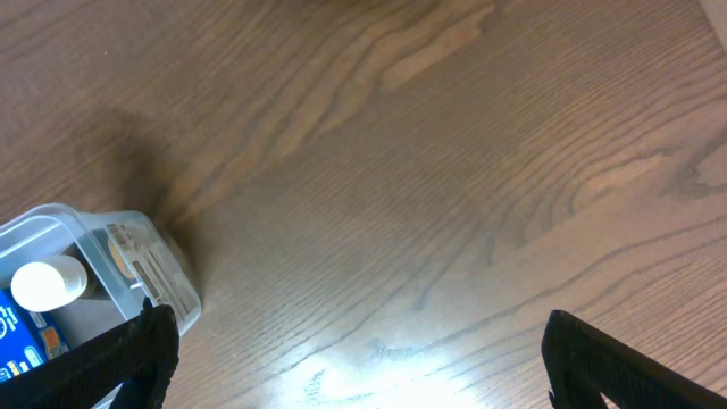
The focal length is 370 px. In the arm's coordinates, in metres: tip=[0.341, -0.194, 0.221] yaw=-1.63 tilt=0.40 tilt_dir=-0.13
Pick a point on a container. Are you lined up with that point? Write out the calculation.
Container: pixel (117, 242)
Where the gripper would land: (353, 234)
Error right in the image ≈ -0.164 m
Error up in the image ≈ 0.001 m
Image right, in the arm's axes = (cos(yaw), sin(yaw)) = (cos(-1.63), sin(-1.63)) = (-0.059, -0.998)
Image up, in the arm's axes = (-sin(yaw), cos(yaw)) = (0.998, -0.059)
Move = error right × image right + error up × image up = -0.164 × (-0.059, -0.998) + 0.001 × (0.998, -0.059) = (0.011, 0.164) m
Target = tip + move = (0.341, -0.194) + (0.011, 0.164) = (0.352, -0.030) m
Distance to move = √(0.011² + 0.164²) = 0.164 m
Lined up (within 0.02 m)? 0.164 ≥ 0.02, so no
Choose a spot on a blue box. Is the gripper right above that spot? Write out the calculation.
Blue box: pixel (31, 335)
Where the gripper would land: (353, 234)
Error right in the image ≈ -0.262 m
Error up in the image ≈ -0.081 m
Image right, in the arm's axes = (cos(yaw), sin(yaw)) = (cos(-1.63), sin(-1.63)) = (-0.059, -0.998)
Image up, in the arm's axes = (-sin(yaw), cos(yaw)) = (0.998, -0.059)
Move = error right × image right + error up × image up = -0.262 × (-0.059, -0.998) + (-0.081) × (0.998, -0.059) = (-0.065, 0.266) m
Target = tip + move = (0.341, -0.194) + (-0.065, 0.266) = (0.276, 0.072) m
Distance to move = √((-0.065)² + 0.266²) = 0.274 m
Lined up (within 0.02 m)? 0.274 ≥ 0.02, so no
